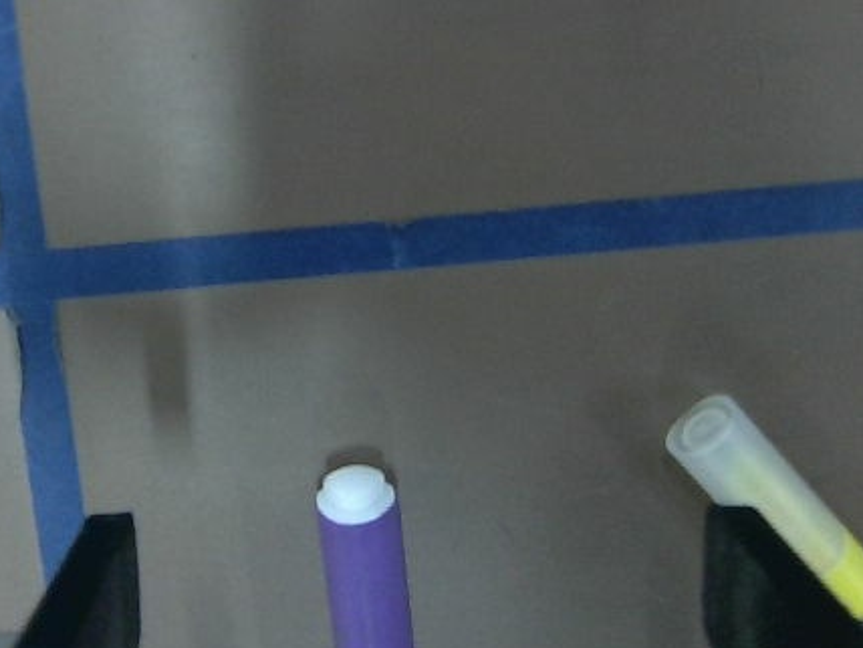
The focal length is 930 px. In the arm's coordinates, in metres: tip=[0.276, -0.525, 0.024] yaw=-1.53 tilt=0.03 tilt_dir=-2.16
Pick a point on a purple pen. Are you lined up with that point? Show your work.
Purple pen: at (367, 578)
Spot straight below the gripper: (402, 465)
Gap right in the image ≈ -0.008 m
Gap up in the image ≈ -0.021 m
Image right, in the arm's axes = (cos(yaw), sin(yaw)) = (cos(-1.53), sin(-1.53)) = (0.041, -0.999)
Image up, in the arm's axes = (-sin(yaw), cos(yaw)) = (0.999, 0.041)
Move = gap right × image right + gap up × image up = -0.008 × (0.041, -0.999) + (-0.021) × (0.999, 0.041) = (-0.021, 0.007) m
Goal = tip + move = (0.276, -0.525) + (-0.021, 0.007) = (0.255, -0.518) m
Distance to move = √((-0.021)² + 0.007²) = 0.022 m
Lined up (within 0.02 m)? 0.022 ≥ 0.02, so no
